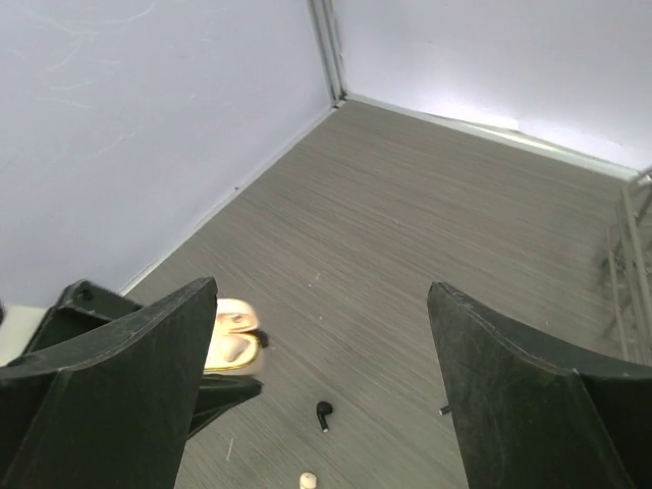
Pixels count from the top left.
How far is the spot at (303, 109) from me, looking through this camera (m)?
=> 0.837 m.
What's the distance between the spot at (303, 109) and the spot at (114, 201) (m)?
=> 0.415 m.
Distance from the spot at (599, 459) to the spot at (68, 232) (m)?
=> 0.689 m.
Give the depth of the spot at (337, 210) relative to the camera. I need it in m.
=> 0.640 m.
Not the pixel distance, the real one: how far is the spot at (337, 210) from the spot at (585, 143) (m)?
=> 0.396 m.
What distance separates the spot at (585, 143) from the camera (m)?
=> 0.609 m.
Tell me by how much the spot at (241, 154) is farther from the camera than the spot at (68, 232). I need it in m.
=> 0.176 m.
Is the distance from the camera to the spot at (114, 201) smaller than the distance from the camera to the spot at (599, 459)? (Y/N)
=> N.
